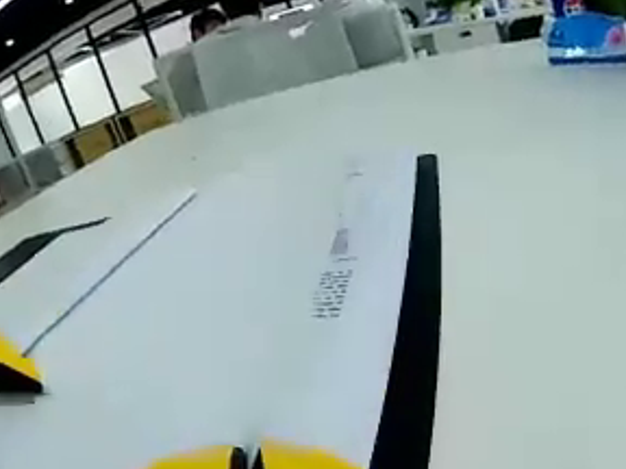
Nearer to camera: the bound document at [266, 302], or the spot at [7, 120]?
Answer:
the bound document at [266, 302]
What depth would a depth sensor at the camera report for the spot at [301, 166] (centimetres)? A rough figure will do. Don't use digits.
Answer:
forty-one centimetres
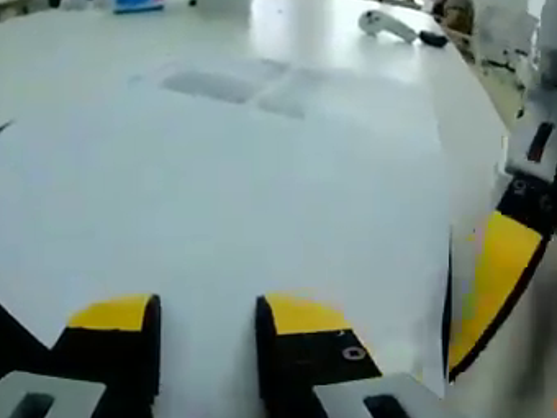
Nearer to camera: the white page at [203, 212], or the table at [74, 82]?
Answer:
the white page
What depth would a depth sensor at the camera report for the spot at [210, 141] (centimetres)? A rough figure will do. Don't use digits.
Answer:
twenty-two centimetres
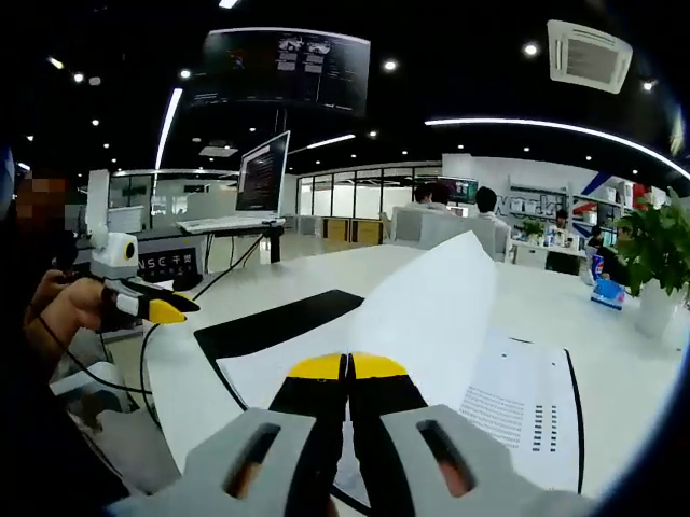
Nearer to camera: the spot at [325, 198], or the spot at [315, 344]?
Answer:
the spot at [315, 344]
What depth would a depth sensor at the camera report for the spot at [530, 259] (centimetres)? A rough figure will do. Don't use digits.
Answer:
one hundred ninety-six centimetres
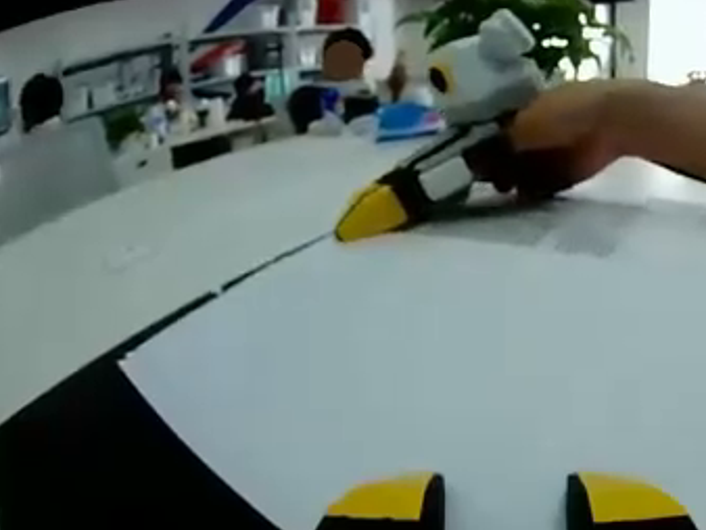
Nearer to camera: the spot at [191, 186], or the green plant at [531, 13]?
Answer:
the green plant at [531, 13]
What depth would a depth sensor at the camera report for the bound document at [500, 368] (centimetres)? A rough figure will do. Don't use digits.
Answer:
sixteen centimetres
